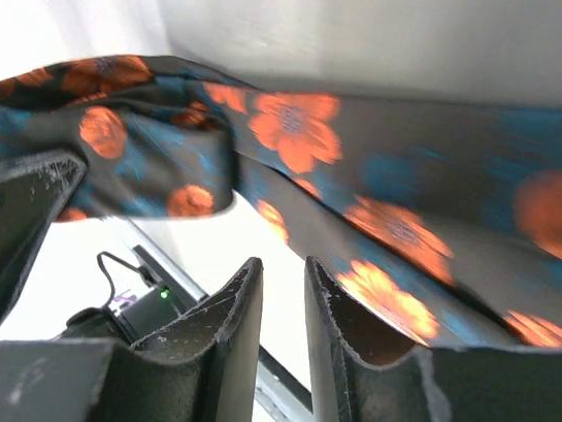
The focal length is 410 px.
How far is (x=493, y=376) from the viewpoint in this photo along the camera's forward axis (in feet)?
0.104

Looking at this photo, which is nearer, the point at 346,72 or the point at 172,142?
the point at 346,72

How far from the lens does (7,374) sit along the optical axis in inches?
1.28

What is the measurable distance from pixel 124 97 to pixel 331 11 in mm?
107

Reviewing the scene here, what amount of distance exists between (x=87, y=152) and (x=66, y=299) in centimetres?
69.2

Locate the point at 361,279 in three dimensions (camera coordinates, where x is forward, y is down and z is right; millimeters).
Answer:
(153, 26, 31)

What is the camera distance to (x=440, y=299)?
126 millimetres

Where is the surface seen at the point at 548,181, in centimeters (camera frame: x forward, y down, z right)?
(8.4, -0.6, 5.7)

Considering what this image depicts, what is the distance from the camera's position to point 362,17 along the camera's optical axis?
0.108 metres

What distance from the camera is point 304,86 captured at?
139 mm

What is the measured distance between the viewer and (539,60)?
0.266ft

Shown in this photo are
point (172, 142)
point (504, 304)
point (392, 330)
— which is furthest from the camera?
point (172, 142)

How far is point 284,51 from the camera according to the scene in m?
0.138

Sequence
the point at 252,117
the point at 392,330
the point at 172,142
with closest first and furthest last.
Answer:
the point at 392,330
the point at 252,117
the point at 172,142

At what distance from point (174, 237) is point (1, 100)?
0.758ft

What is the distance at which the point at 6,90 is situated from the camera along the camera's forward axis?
0.170 metres

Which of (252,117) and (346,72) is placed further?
(252,117)

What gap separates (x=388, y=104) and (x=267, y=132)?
55mm

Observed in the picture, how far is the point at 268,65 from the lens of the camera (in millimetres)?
148

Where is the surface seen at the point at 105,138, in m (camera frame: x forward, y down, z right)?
(0.176, -0.031, -0.076)

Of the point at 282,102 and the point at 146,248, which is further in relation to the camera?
the point at 146,248

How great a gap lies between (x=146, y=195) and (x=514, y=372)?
180 millimetres

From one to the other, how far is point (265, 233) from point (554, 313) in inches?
5.90
